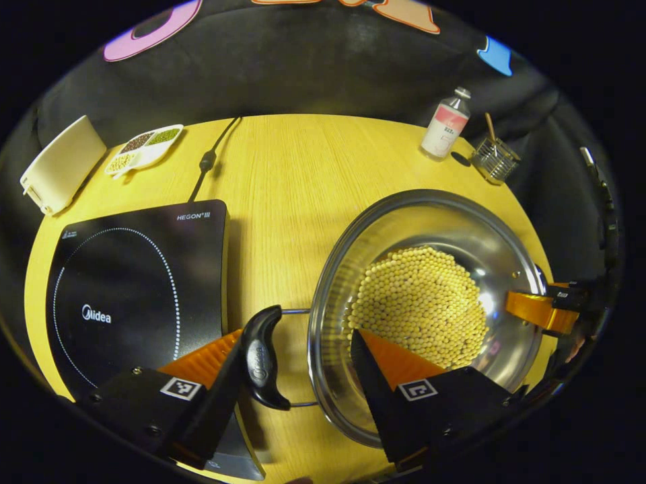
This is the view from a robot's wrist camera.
**Question:** Which would the camera see as farther away: the spot at (422, 228) or the spot at (451, 177)?
**Answer:** spot at (451, 177)

**Question:** Which would the camera see as farther away: the spot at (246, 254) or the spot at (146, 159)?
**Answer:** spot at (146, 159)

**Question:** Which would the camera see as farther away: the spot at (443, 358) or the spot at (410, 185)?
**Answer:** spot at (410, 185)

**Question:** depth from camera for the spot at (369, 215)
Report lengths in centimeters. Digits only.
**Answer:** 15.3

